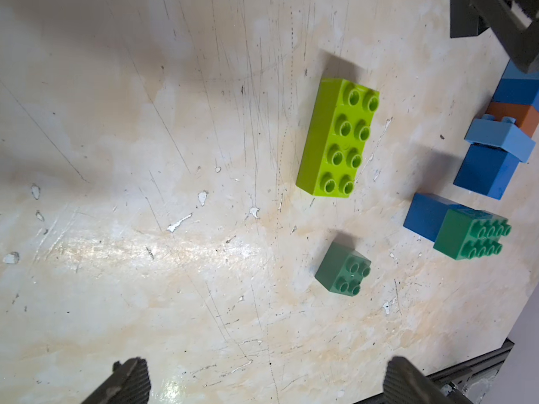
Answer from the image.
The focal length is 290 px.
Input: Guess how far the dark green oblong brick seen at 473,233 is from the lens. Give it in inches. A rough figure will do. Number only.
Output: 8
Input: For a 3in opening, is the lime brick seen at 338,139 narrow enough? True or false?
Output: True
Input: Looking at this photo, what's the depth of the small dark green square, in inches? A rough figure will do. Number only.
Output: 9
